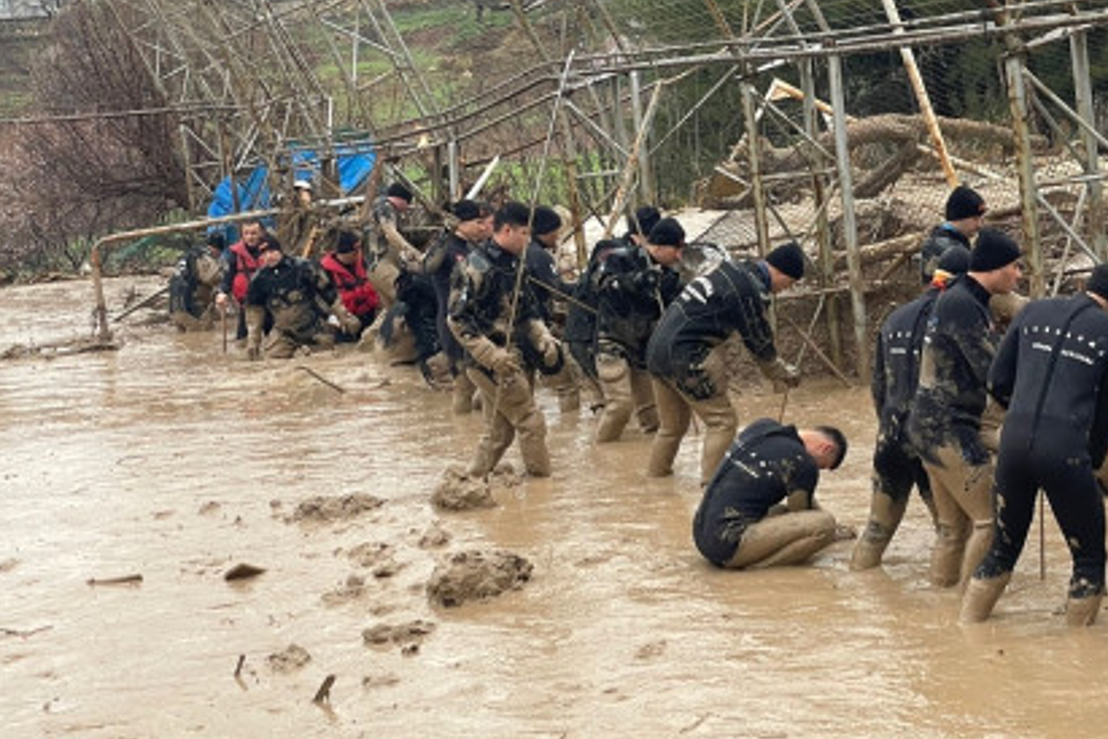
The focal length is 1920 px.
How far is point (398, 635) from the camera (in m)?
8.438
